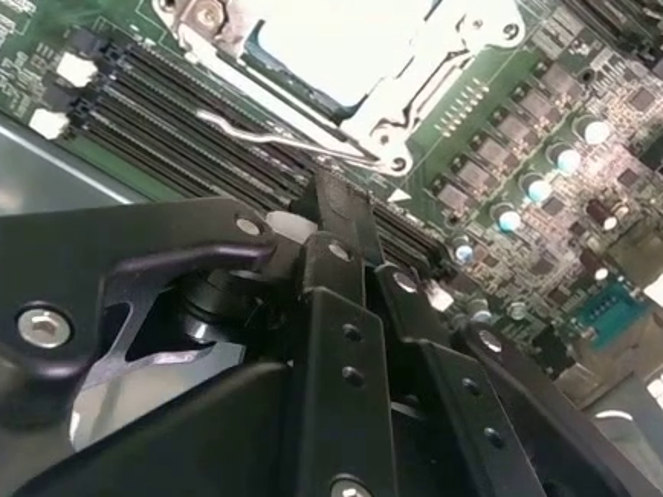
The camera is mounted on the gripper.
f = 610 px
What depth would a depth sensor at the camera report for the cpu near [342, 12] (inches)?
7.3 inches
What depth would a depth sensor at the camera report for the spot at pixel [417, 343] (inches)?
4.1 inches
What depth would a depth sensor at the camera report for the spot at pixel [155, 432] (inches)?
2.7 inches
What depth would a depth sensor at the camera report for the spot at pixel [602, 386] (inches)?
9.6 inches
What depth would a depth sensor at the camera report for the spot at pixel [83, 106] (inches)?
7.4 inches
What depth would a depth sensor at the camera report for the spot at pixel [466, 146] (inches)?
8.6 inches
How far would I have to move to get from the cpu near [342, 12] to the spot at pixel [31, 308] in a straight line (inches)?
5.7 inches
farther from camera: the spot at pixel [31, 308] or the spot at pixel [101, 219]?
the spot at pixel [101, 219]
